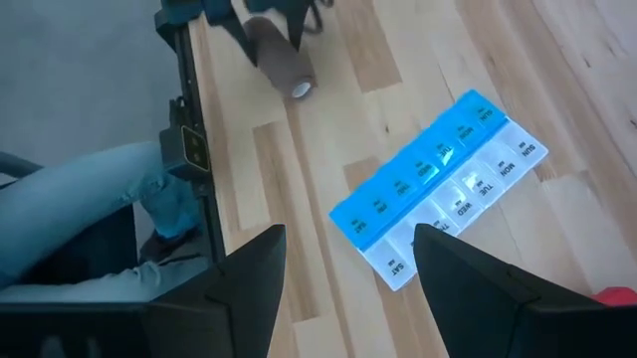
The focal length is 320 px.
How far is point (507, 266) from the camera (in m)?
0.074
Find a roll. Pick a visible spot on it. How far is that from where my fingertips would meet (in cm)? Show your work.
Where the fingertips would meet: pixel (350, 235), depth ≈ 10.9 cm
Roll: pixel (282, 65), depth ≈ 35.2 cm
Forward = object depth − fingertip depth = 35.2 − 10.9 = 24.3 cm
Right of the fingertips ≈ -5.2 cm
Down from the fingertips ≈ -14.6 cm
Total distance = √(forward² + right² + down²) = √(24.3² + (-5.2)² + (-14.6)²) = 28.8 cm
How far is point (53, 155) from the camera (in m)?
1.350
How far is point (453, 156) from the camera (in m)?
0.296
